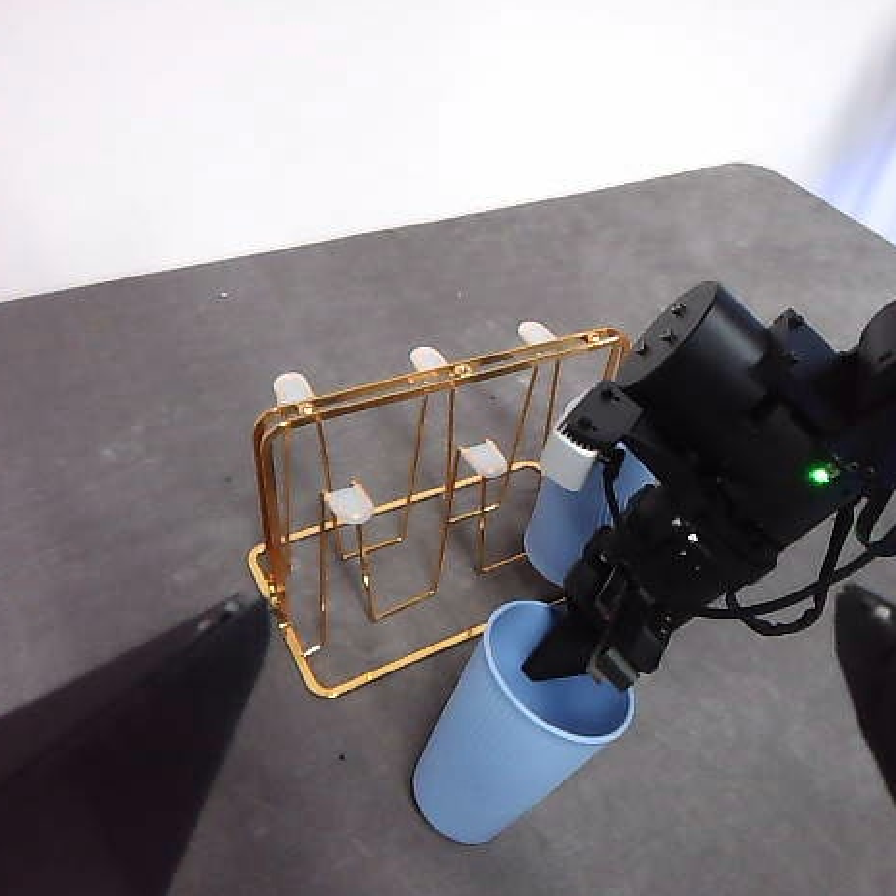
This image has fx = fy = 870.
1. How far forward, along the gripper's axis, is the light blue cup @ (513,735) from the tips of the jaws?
21.2 cm
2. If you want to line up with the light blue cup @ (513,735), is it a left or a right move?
Left
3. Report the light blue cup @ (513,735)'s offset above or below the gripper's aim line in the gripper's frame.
Down by 18.5 cm
